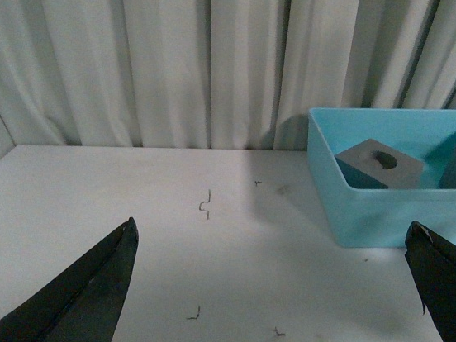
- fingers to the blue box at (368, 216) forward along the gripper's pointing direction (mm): 229
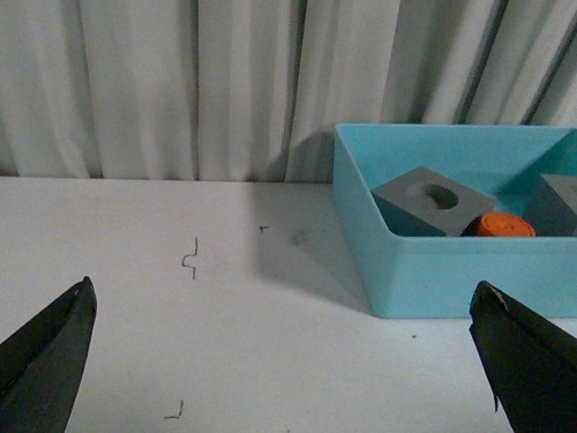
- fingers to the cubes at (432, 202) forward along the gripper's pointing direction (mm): 317
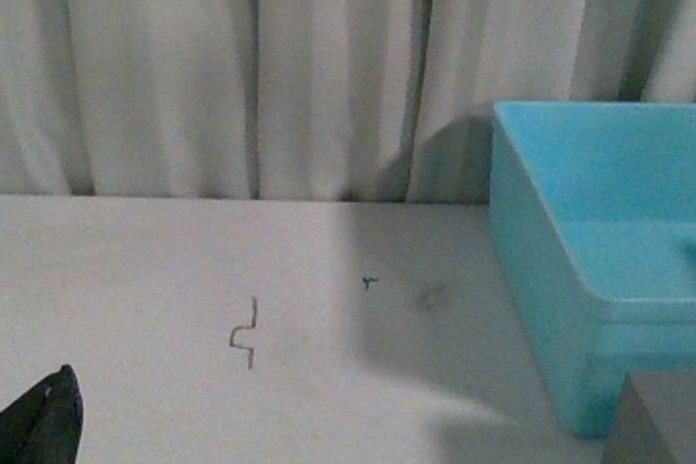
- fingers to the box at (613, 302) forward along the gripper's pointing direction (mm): 223
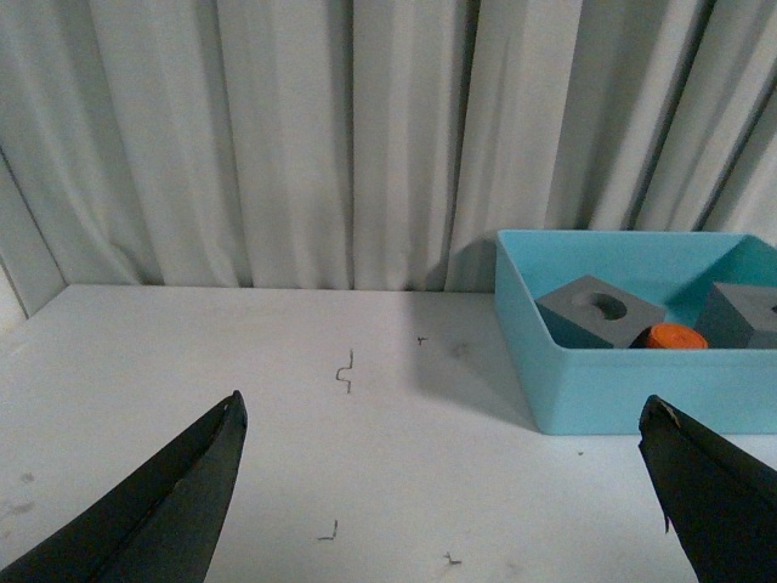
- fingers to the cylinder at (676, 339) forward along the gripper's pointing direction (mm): 274
